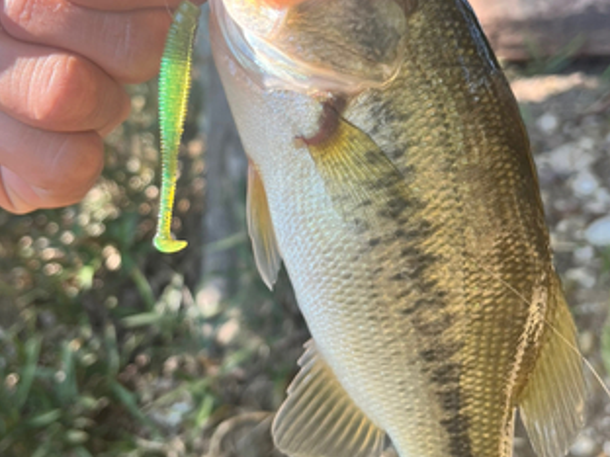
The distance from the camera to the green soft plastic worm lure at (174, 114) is 18.7 centimetres.
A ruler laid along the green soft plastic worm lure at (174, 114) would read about 6.8 centimetres.
